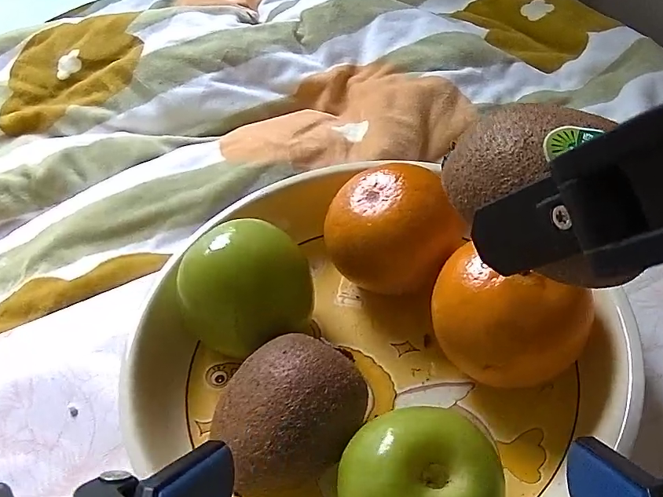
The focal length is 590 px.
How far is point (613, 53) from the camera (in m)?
0.657
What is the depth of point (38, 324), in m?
0.285
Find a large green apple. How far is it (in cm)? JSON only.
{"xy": [419, 491], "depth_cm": 16.2}
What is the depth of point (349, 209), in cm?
23.8
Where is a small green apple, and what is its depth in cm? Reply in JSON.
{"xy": [245, 285], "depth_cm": 21.8}
